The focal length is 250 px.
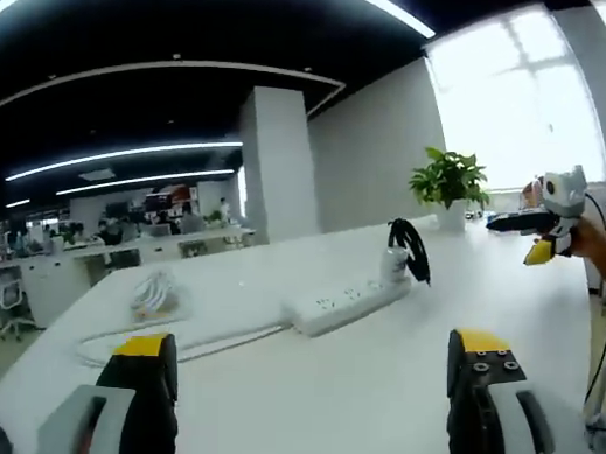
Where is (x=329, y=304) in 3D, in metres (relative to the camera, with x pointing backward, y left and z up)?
(-0.311, -0.035, -0.101)

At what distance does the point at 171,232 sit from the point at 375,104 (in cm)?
373.5

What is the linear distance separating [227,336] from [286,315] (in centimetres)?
8.4

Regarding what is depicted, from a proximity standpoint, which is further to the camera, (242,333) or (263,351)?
(242,333)

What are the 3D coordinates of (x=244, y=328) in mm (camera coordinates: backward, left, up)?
(-298, 76, -133)

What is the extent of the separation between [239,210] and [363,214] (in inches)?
105.73

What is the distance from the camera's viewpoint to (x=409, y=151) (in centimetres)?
251.8

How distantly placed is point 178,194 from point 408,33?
4.865 m

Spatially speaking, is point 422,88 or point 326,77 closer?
point 422,88

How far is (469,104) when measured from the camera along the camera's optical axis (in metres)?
1.851

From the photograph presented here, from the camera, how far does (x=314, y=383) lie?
187mm

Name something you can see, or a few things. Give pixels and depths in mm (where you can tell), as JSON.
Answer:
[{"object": "coiled white cord", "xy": [153, 294]}, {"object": "white power strip", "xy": [349, 308], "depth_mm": 310}, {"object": "charger", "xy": [394, 266], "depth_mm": 360}]

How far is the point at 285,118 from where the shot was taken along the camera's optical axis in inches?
116.12

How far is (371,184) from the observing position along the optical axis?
308.8 centimetres

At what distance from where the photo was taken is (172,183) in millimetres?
4549

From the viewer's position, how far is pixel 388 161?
2793mm

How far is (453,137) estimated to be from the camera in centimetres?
211.2

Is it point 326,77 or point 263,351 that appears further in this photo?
point 326,77
